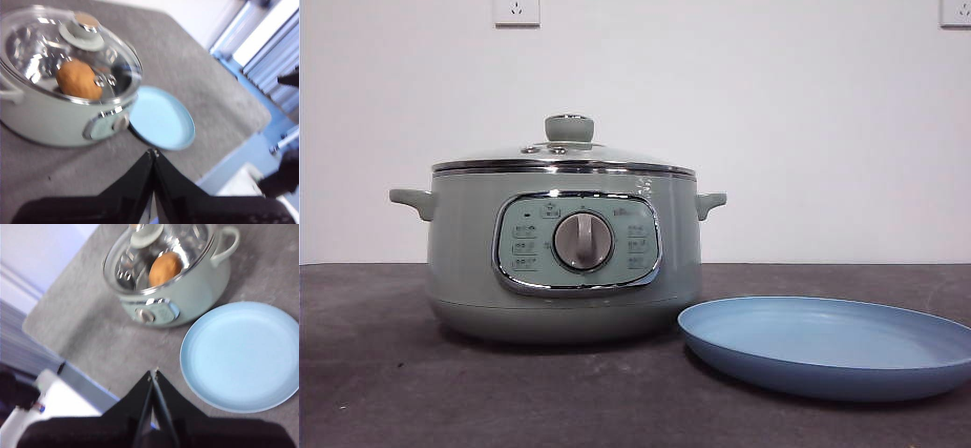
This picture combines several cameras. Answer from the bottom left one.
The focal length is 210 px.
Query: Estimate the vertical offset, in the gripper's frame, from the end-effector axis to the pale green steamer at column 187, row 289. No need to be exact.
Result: In the gripper's frame, the pale green steamer at column 187, row 289 sits relative to its pointing line, up or down, at 15mm up.
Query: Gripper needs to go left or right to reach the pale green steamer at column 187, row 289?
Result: In the photo, the pale green steamer at column 187, row 289 is found to the right of the gripper.
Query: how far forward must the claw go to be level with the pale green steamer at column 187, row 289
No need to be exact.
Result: The fingertips would come level with the pale green steamer at column 187, row 289 after a forward move of 251mm.
